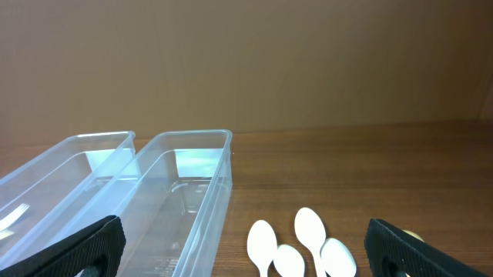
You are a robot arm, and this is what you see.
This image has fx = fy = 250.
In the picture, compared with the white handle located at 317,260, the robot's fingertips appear higher.
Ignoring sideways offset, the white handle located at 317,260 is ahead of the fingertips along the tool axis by 5 inches.
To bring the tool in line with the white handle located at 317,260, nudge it right.
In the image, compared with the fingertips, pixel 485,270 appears lower.
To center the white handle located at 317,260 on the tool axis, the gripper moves 3 inches right and 7 inches down.
